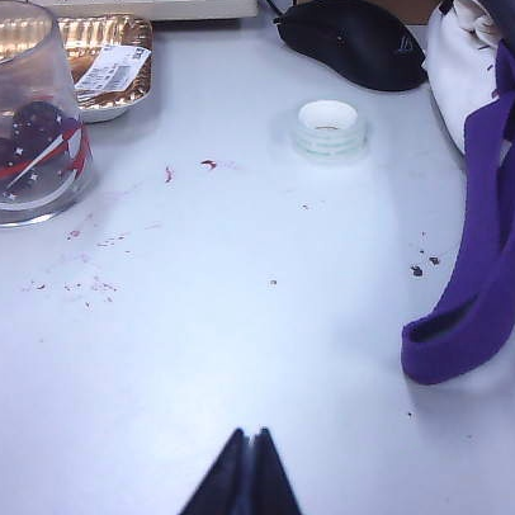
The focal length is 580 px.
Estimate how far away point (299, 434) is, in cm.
21.6
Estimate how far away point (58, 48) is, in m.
0.28
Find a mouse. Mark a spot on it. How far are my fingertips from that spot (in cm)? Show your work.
Where the fingertips would meet: pixel (250, 433), depth ≈ 9.6 cm
Mouse: pixel (354, 39), depth ≈ 40.8 cm
Forward = object depth − fingertip depth = 40.8 − 9.6 = 31.2 cm
Right of the fingertips ≈ 4.5 cm
Down from the fingertips ≈ -15.7 cm
Total distance = √(forward² + right² + down²) = √(31.2² + 4.5² + (-15.7)²) = 35.2 cm
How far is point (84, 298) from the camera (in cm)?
26.4
